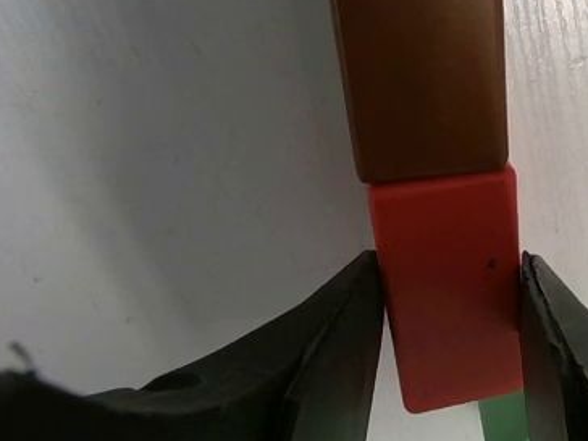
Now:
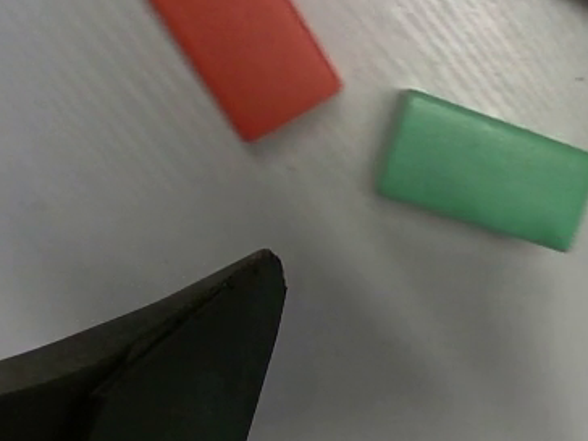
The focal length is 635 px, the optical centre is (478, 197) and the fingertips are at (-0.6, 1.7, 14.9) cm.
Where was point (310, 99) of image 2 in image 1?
[488, 392]
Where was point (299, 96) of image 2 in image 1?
[479, 388]
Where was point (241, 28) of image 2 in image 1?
[457, 319]
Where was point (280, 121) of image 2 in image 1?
[449, 403]
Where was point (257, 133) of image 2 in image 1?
[423, 407]
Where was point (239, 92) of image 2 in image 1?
[424, 370]
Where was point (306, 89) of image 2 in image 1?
[488, 384]
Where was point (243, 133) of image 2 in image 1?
[408, 403]
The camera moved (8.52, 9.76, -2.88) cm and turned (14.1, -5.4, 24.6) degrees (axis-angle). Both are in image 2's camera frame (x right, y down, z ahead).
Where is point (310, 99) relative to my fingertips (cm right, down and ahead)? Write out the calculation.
Same point in image 1: (488, 392)
Lens distortion: small
With the camera's turn undone = (488, 392) rotated by (-14.1, 5.4, -24.6) degrees = (678, 540)
Parallax in y = 540 − 99 = 441 px
Pixels from centre = 540 − 197 = 343 px
Depth = (focal length × move down − pixels from centre × move ahead) / parallax = (635 × 9.76 − 343 × (-2.88)) / 441 = (6197.6 − (-987.84)) / 441 = 7185.44 / 441 = 16.3 cm
Right of the camera = (x − centre x) × depth / focal length = (310 − 478) × 16.3 / 635 = -4.3 cm
Down from the camera = (y − centre y) × depth / focal length = (99 − 197) × 16.3 / 635 = -2.5 cm
From the fingertips = (right, down, depth) − fingertips = (-4.3, -2.5, 16.3) − (-0.6, 1.7, 14.9) = (-3.7, -4.2, 1.4) cm
Would the fingertips close on that exact spot? no
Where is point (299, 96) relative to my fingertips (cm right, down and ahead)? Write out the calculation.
Same point in image 1: (479, 388)
Lens distortion: small
With the camera's turn undone = (479, 388) rotated by (-14.1, 5.4, -24.6) degrees = (666, 540)
Parallax in y = 540 − 96 = 444 px
Pixels from centre = 540 − 197 = 343 px
Depth = (focal length × move down − pixels from centre × move ahead) / parallax = (635 × 9.76 − 343 × (-2.88)) / 444 = (6197.6 − (-987.84)) / 444 = 7185.44 / 444 = 16.2 cm
Right of the camera = (x − centre x) × depth / focal length = (299 − 478) × 16.2 / 635 = -4.6 cm
Down from the camera = (y − centre y) × depth / focal length = (96 − 197) × 16.2 / 635 = -2.6 cm
From the fingertips = (right, down, depth) − fingertips = (-4.6, -2.6, 16.2) − (-0.6, 1.7, 14.9) = (-4.0, -4.3, 1.3) cm
Would the fingertips close on that exact spot? no
